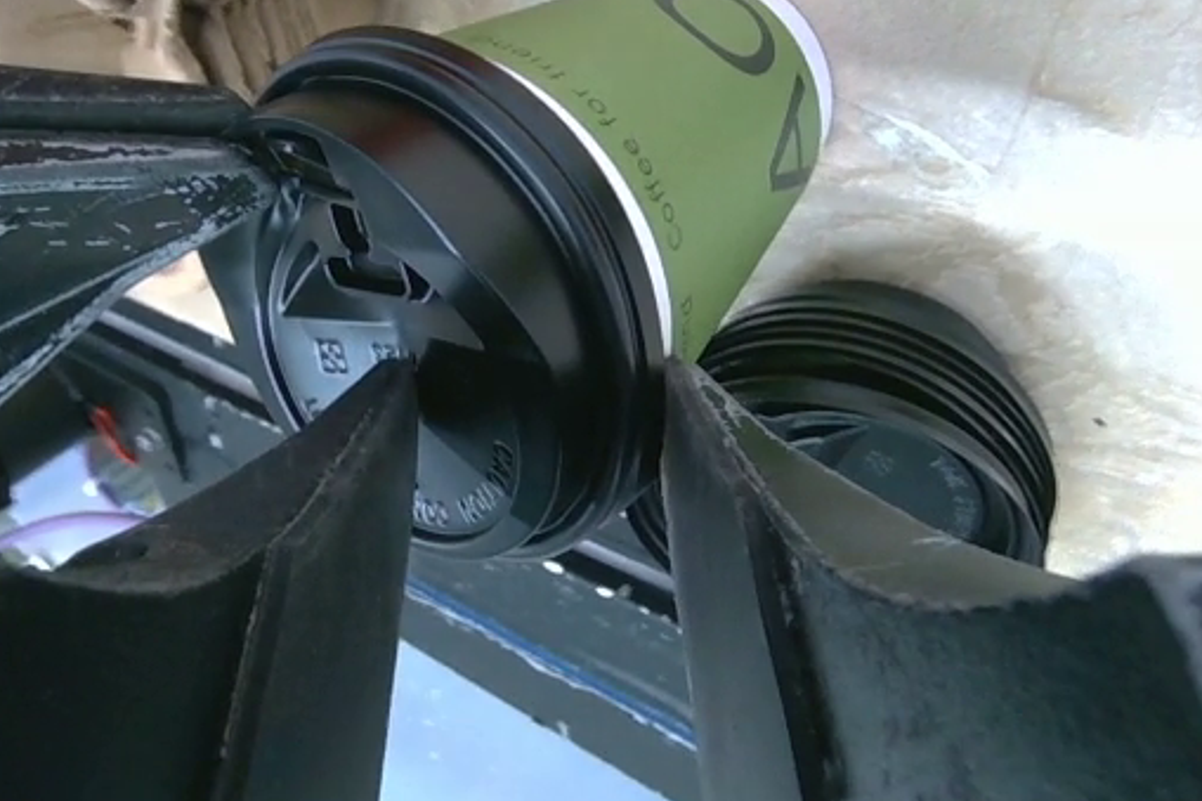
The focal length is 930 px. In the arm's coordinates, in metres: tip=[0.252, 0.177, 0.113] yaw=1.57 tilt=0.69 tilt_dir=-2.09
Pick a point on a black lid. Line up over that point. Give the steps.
Black lid: at (440, 308)
Spot straight below the gripper: (541, 376)
Gap right in the picture ~ -0.007 m
Gap up in the picture ~ 0.019 m
Picture right, in the arm's axes = (cos(yaw), sin(yaw)) = (cos(1.57), sin(1.57)) = (0.001, 1.000)
Picture up, in the arm's axes = (-sin(yaw), cos(yaw)) = (-1.000, 0.001)
Move = gap right * picture right + gap up * picture up = -0.007 * (0.001, 1.000) + 0.019 * (-1.000, 0.001) = (-0.019, -0.007) m
New position = tip + move = (0.252, 0.177) + (-0.019, -0.007) = (0.233, 0.170) m
Distance to move = sqrt((-0.019)**2 + (-0.007)**2) = 0.02025 m
Lined up already (within 0.02 m)? 0.02025 >= 0.02, so no
